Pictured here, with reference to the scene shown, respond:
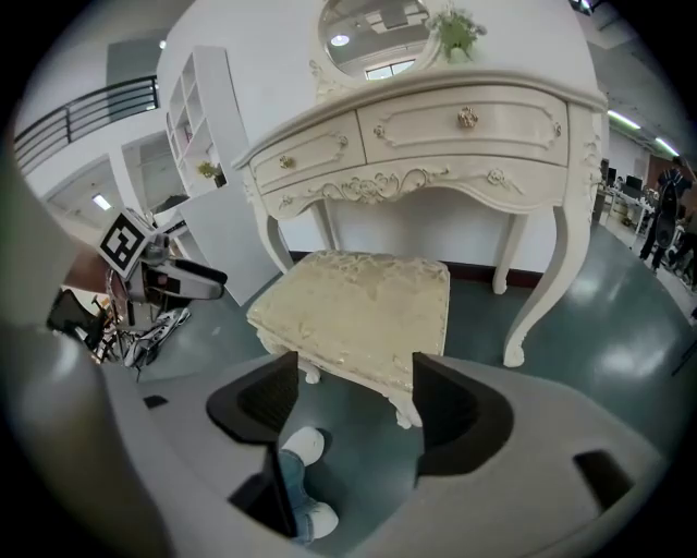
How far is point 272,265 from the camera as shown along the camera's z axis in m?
1.23

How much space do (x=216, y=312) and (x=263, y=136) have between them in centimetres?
123.6

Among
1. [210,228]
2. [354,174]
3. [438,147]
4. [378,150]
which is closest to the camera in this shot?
[438,147]

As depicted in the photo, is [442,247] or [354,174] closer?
[354,174]

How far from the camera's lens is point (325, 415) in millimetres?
470

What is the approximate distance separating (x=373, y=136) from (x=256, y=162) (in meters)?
0.35

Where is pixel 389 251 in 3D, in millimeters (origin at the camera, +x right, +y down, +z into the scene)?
(218, -131, 931)

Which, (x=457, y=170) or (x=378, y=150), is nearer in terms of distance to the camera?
(x=457, y=170)

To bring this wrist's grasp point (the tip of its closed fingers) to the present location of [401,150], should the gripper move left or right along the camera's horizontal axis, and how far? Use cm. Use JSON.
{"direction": "right", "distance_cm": 10.3}

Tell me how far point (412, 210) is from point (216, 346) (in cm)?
132.8

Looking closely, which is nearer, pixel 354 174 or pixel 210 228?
pixel 354 174

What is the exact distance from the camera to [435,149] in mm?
234

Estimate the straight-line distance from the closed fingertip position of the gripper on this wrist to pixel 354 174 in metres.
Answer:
0.36

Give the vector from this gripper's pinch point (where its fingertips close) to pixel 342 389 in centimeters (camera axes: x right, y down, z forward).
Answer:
(-2.8, 37.9, 42.8)

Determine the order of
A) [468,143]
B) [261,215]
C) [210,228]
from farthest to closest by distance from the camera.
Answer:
[210,228], [261,215], [468,143]

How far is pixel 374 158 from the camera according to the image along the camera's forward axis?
0.30 meters

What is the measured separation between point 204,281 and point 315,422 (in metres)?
0.59

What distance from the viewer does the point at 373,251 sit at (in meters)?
0.99

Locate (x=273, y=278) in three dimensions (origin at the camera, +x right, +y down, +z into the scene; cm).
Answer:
(-62.8, 3.8, 124.2)

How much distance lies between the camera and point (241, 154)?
39.5 centimetres

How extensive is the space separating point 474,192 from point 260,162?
53.6 cm

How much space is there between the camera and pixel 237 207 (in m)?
0.91

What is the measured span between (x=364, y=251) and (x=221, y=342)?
1050 millimetres

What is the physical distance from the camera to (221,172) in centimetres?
94.3

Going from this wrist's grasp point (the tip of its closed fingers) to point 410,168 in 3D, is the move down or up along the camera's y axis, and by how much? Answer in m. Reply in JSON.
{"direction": "up", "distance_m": 0.256}

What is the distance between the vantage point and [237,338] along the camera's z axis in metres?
0.80

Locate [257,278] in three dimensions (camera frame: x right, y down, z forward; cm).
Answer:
(-70.7, 3.5, 112.7)
